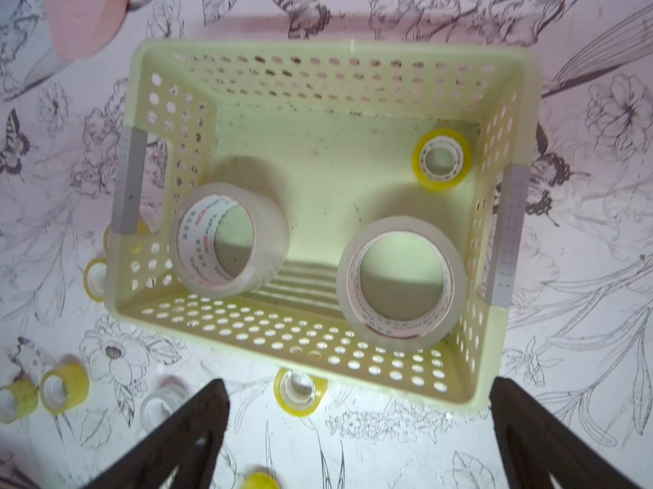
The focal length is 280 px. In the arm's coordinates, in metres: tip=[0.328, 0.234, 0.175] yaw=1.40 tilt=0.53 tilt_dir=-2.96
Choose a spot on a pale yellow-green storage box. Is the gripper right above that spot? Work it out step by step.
Pale yellow-green storage box: at (298, 121)
Where the gripper would land: (397, 306)
Offset right in the picture ~ -0.098 m
Offset up in the picture ~ 0.168 m
Picture right, in the arm's axes = (cos(yaw), sin(yaw)) = (cos(1.40), sin(1.40)) = (0.170, 0.985)
Picture up, in the arm's axes = (-sin(yaw), cos(yaw)) = (-0.985, 0.170)
Move = offset right * picture right + offset up * picture up = -0.098 * (0.170, 0.985) + 0.168 * (-0.985, 0.170) = (-0.182, -0.068) m
Goal = tip + move = (0.328, 0.234) + (-0.182, -0.068) = (0.146, 0.166) m
Distance to move = sqrt((-0.182)**2 + (-0.068)**2) = 0.194 m
Lined up (within 0.02 m)? 0.194 >= 0.02, so no
